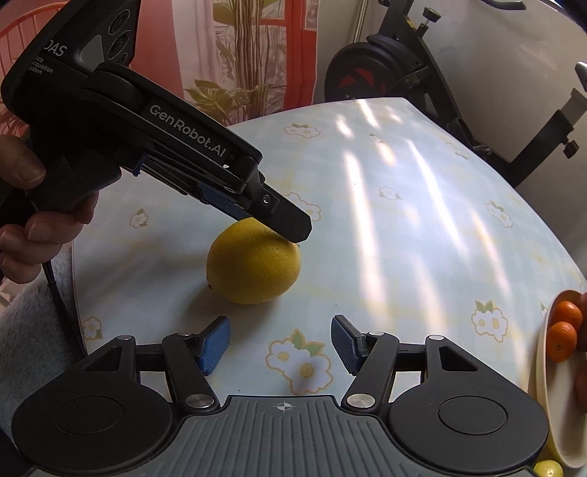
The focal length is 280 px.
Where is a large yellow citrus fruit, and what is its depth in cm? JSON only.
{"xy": [253, 262], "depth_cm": 13.5}
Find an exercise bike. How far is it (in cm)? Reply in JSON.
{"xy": [367, 62], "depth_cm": 74.2}
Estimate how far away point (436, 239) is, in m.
0.238
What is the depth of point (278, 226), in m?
0.144
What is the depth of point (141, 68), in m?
0.438
